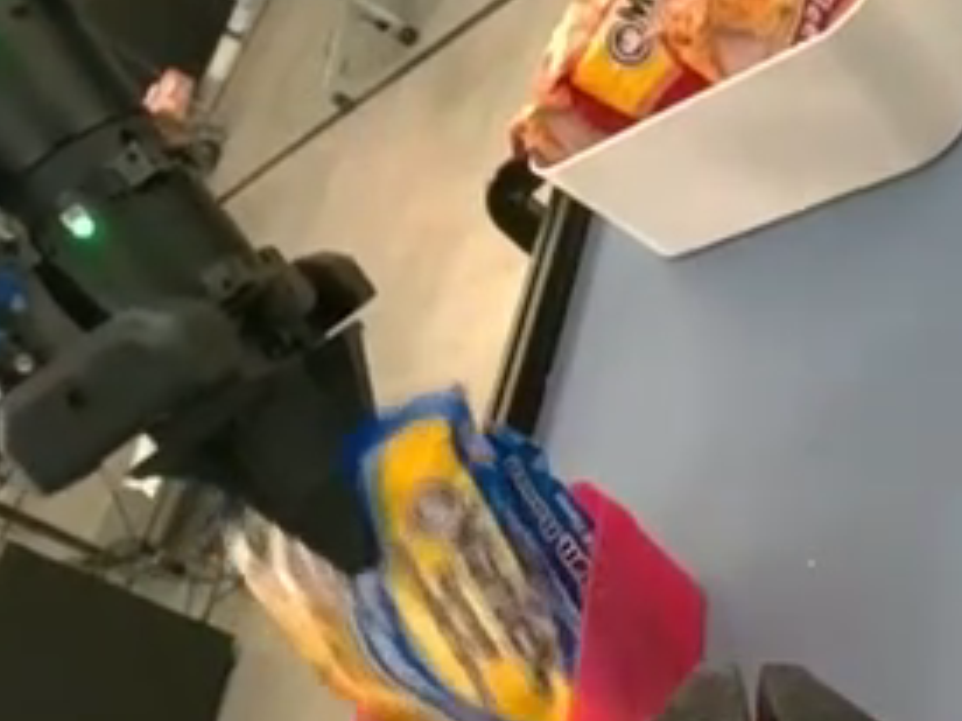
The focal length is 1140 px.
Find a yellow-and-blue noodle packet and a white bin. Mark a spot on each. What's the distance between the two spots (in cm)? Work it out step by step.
Yellow-and-blue noodle packet: pixel (439, 638), depth ≈ 38.3 cm
White bin: pixel (851, 106), depth ≈ 43.7 cm
Offset across the image ≈ 24.9 cm
Depth offset = 43.7 - 38.3 = 5.4 cm
Distance = √(offset across the image² + depth offset²) = √(24.9² + 5.4²) = 25.5 cm
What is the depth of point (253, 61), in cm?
525.3
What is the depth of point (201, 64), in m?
4.961
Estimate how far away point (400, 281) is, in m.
3.018
